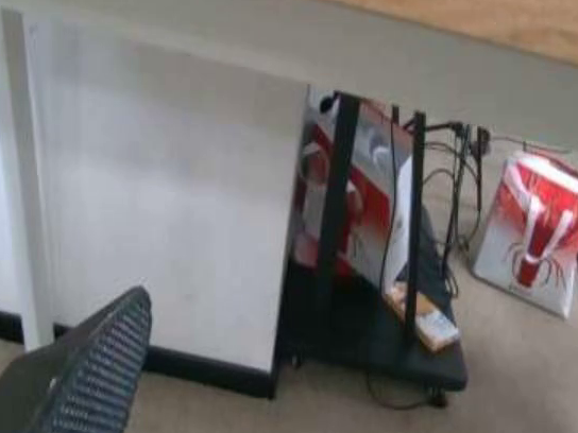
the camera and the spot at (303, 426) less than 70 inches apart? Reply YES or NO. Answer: YES
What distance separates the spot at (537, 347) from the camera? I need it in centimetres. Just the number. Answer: 131.7
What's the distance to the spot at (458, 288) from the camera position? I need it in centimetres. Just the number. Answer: 143.9
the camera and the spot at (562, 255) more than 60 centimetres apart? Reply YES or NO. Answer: YES
